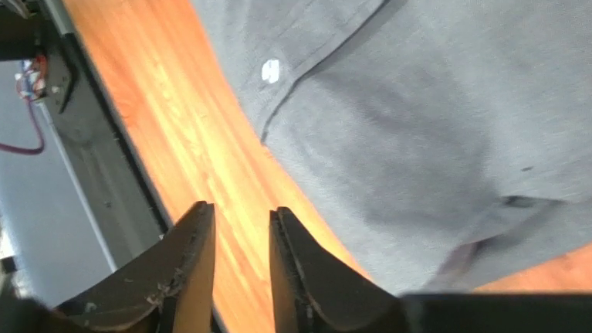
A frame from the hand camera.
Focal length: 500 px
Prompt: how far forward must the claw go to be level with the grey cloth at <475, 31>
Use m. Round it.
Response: 0.08m

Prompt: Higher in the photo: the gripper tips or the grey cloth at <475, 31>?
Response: the grey cloth at <475, 31>

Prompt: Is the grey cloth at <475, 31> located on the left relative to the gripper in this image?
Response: no

